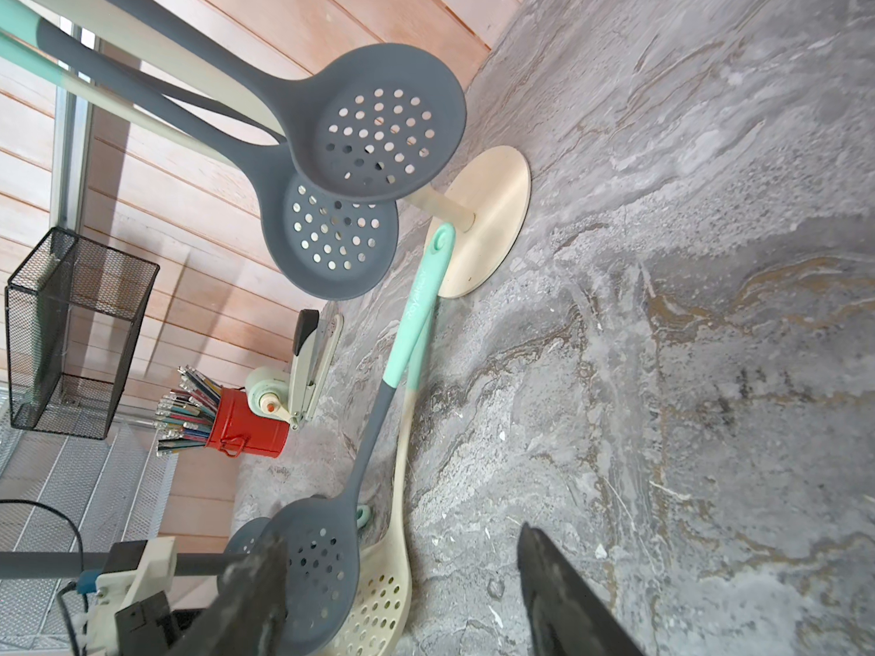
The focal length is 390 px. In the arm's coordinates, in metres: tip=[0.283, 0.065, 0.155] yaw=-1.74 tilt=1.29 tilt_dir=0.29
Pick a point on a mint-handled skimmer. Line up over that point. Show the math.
Mint-handled skimmer: pixel (307, 529)
Going straight down, the gripper lands at: (699, 575)
Offset right in the image ≈ -0.250 m
Offset up in the image ≈ 0.036 m
Image right, in the arm's axes = (cos(yaw), sin(yaw)) = (cos(-1.74), sin(-1.74)) = (-0.168, -0.986)
Image up, in the arm's axes = (-sin(yaw), cos(yaw)) = (0.986, -0.168)
Move = offset right · image right + offset up · image up = -0.250 · (-0.168, -0.986) + 0.036 · (0.986, -0.168) = (0.077, 0.240) m
New position = tip + move = (0.283, 0.065) + (0.077, 0.240) = (0.360, 0.305) m
Distance to move = √(0.077² + 0.240²) = 0.252 m
Lined up before moving (within 0.02 m)? 0.252 ≥ 0.02, so no
